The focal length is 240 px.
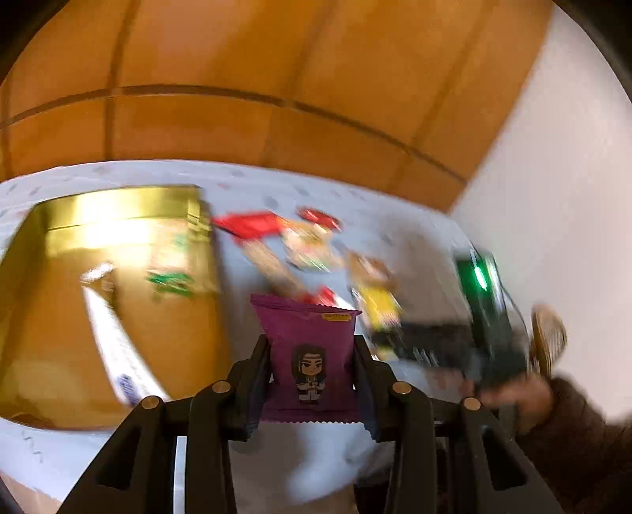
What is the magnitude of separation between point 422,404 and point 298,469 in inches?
6.17

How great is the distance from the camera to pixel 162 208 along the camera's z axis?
272 millimetres

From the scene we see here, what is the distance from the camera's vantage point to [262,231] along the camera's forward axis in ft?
1.022

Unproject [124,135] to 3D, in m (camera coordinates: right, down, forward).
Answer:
(-0.389, -0.292, 0.330)

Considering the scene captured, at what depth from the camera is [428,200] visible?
2.506 ft

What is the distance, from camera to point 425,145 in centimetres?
58.0

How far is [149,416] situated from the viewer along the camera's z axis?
0.053 meters

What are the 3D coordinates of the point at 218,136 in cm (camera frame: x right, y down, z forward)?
(-19.5, -29.3, 42.5)

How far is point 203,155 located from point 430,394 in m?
0.592

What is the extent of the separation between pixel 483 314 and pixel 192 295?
0.877 feet

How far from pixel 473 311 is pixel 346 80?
1.675 ft

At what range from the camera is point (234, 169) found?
17.45 inches

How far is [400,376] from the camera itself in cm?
25.5

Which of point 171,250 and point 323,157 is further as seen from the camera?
point 323,157

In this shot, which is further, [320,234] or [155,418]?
[320,234]

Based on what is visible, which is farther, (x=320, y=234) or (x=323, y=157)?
(x=323, y=157)

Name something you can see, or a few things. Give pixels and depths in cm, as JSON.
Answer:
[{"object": "purple snack packet", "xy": [310, 356], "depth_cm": 9.6}]

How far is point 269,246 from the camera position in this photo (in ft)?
1.034
